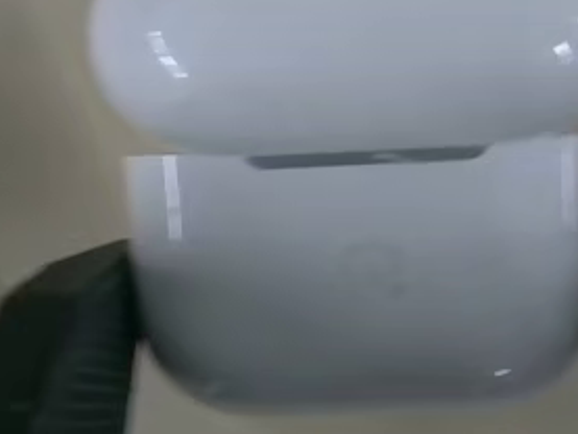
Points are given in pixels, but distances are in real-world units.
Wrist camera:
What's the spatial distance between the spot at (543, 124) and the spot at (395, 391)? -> 31 mm
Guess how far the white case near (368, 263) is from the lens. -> 83 mm
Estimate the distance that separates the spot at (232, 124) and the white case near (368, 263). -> 20 mm
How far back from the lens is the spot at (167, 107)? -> 76 mm
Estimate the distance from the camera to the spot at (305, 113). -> 74 mm
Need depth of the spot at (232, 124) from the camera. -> 75 mm
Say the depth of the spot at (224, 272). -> 85 mm
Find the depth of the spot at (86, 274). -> 84 mm
